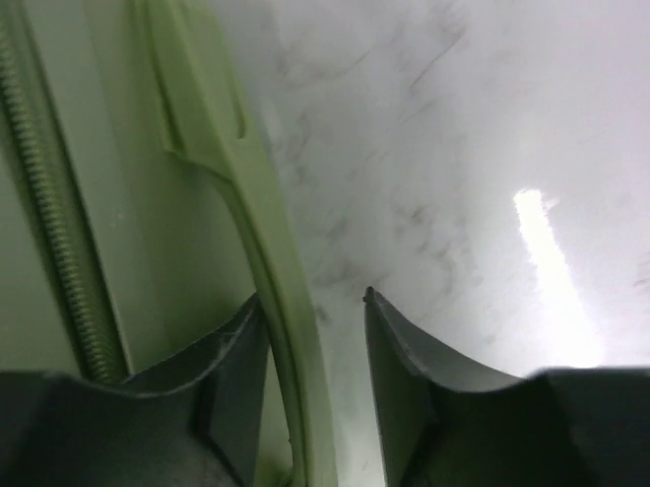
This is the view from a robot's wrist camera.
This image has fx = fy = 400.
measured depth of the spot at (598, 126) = 14.7 cm.
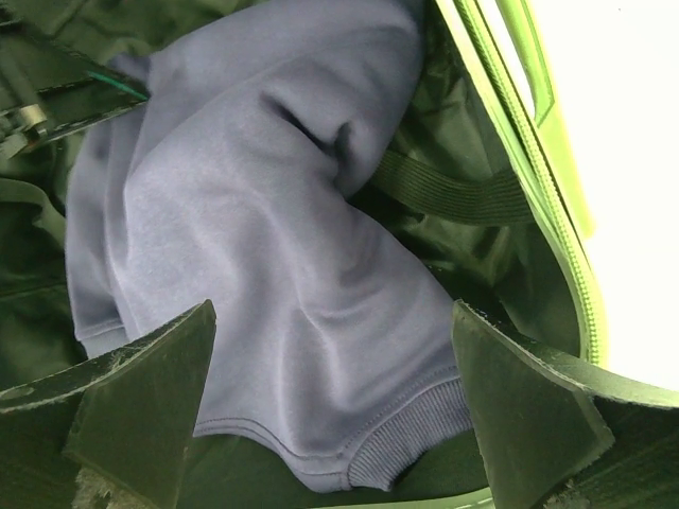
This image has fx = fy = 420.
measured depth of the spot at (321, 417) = 21.6 cm.
